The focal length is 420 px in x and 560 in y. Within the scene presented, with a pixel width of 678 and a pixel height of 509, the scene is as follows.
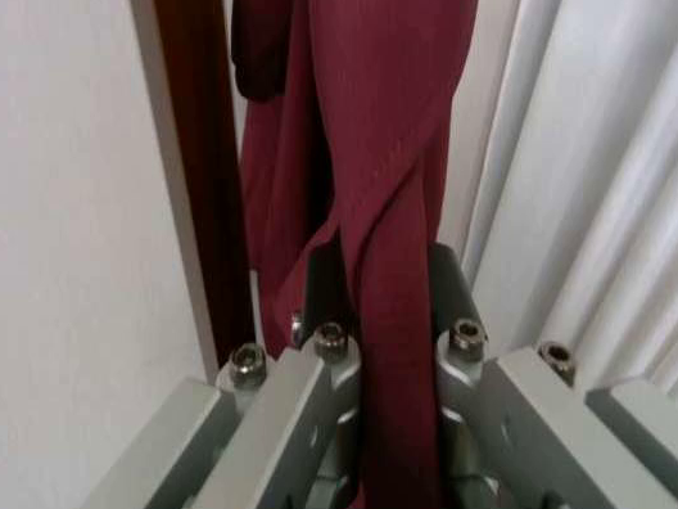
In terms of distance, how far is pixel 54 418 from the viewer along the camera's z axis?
425 mm

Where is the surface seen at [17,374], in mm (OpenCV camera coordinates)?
(-298, 83, 377)

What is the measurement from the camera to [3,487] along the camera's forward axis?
1.428 feet

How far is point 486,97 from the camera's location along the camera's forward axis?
0.665m

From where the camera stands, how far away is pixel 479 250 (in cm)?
77.7

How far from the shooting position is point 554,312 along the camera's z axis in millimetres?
662

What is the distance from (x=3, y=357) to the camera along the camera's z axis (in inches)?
14.25

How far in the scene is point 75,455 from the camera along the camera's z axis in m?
0.464

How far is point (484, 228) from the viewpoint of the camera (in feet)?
2.461

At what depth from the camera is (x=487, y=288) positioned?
29.75 inches
